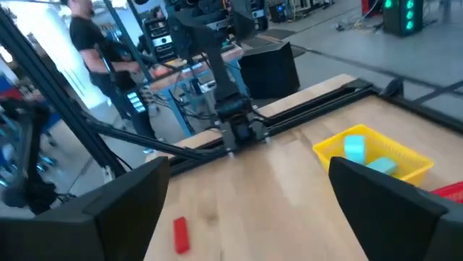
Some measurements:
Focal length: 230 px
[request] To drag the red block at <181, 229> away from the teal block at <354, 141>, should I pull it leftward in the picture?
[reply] Yes
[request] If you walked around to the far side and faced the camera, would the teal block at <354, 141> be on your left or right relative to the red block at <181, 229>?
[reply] Left
